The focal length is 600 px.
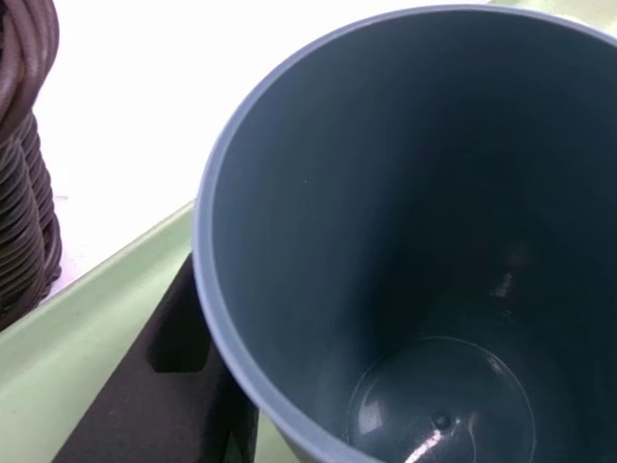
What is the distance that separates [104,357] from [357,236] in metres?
0.09

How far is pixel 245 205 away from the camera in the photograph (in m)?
0.10

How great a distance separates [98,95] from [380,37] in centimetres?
18.4

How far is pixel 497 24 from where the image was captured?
0.326 ft

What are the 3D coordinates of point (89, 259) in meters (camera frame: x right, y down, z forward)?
(-0.070, 0.009, 0.207)

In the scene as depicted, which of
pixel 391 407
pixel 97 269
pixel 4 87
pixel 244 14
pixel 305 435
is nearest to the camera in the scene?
pixel 305 435

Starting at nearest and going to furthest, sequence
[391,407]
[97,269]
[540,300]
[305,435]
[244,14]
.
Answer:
[305,435] < [540,300] < [391,407] < [97,269] < [244,14]

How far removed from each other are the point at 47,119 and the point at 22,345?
106 millimetres

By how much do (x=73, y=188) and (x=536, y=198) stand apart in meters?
0.17

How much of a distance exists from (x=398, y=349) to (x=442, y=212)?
0.05 metres

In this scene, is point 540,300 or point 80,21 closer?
point 540,300

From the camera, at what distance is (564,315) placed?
0.14m

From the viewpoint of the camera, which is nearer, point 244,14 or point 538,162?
point 538,162

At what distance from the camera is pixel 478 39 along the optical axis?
103mm

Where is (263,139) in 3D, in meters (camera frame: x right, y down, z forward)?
(-0.007, -0.015, 0.098)

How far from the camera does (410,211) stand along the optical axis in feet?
0.45

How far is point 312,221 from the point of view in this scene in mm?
121

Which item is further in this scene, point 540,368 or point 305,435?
point 540,368

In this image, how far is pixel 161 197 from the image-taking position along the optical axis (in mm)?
218

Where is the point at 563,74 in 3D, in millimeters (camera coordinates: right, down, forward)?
(45, -28, 100)

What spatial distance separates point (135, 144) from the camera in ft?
0.78

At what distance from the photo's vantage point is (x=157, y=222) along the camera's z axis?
197 mm

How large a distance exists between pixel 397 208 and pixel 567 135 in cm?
4.2
